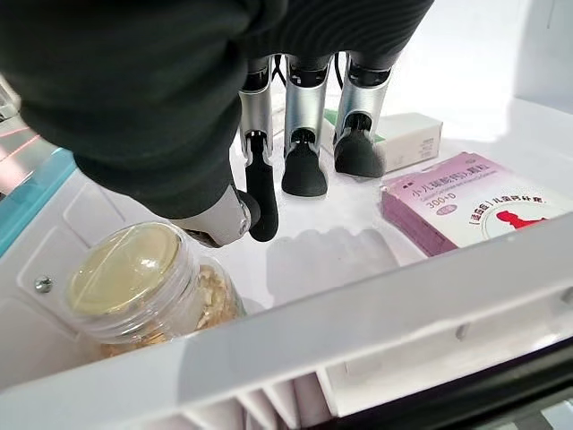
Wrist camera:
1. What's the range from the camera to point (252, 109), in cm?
11.8 cm
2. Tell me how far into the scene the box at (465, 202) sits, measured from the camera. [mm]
175 mm
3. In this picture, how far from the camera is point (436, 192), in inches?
7.4 in
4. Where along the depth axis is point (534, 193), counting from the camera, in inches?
6.4 in
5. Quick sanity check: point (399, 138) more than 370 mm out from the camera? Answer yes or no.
No
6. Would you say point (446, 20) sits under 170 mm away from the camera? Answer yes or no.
No
